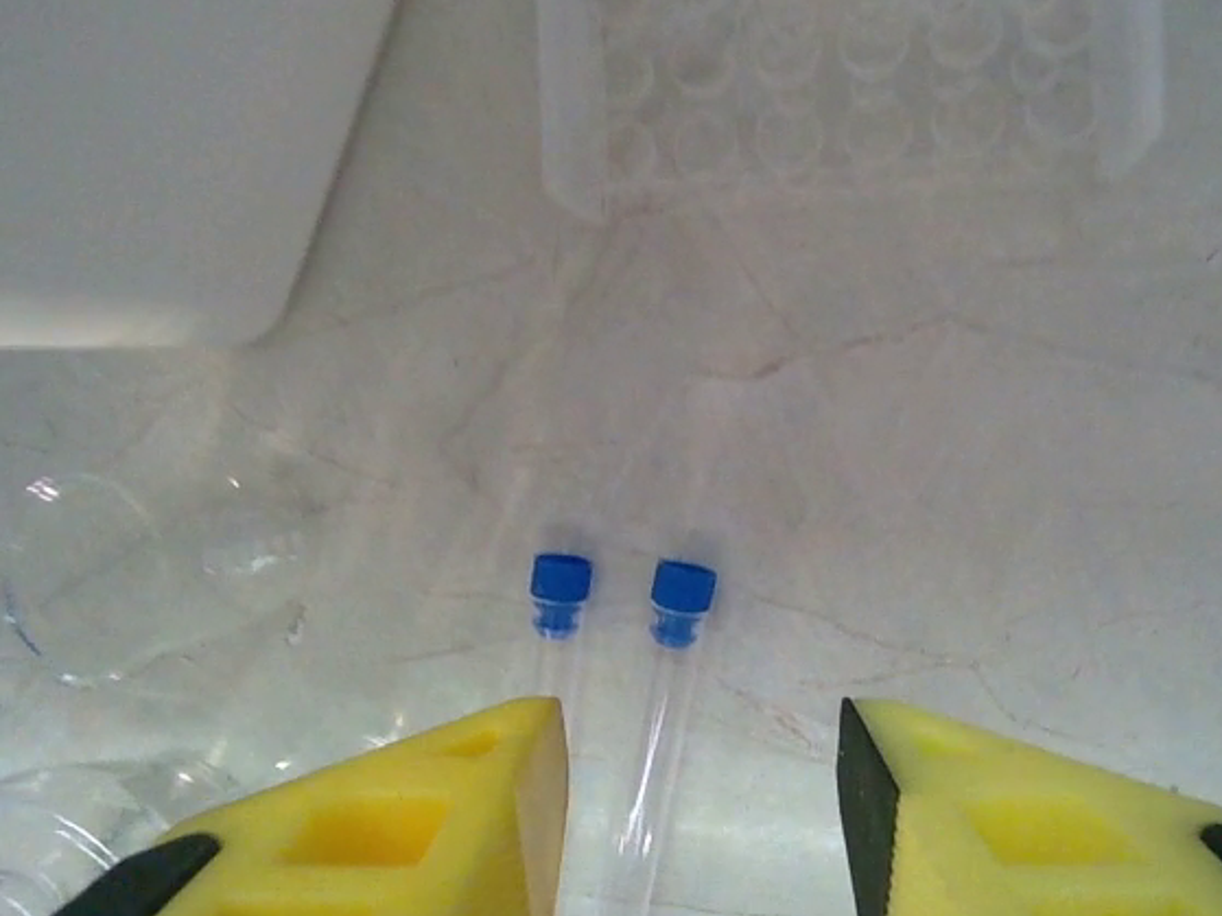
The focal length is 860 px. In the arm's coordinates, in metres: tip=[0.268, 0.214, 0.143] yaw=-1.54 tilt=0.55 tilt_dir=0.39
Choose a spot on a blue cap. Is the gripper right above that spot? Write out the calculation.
Blue cap: pixel (683, 589)
Spot straight below the gripper: (807, 580)
Gap right in the picture ~ -0.029 m
Gap up in the picture ~ -0.002 m
Picture right, in the arm's axes = (cos(yaw), sin(yaw)) = (cos(-1.54), sin(-1.54)) = (0.031, -1.000)
Picture up, in the arm's axes = (-sin(yaw), cos(yaw)) = (1.000, 0.031)
Move = gap right * picture right + gap up * picture up = -0.029 * (0.031, -1.000) + (-0.002) * (1.000, 0.031) = (-0.003, 0.029) m
Goal = tip + move = (0.268, 0.214) + (-0.003, 0.029) = (0.265, 0.243) m
Length of the move = sqrt((-0.003)**2 + 0.029**2) = 0.029 m
Lined up (within 0.02 m)? 0.029 >= 0.02, so no
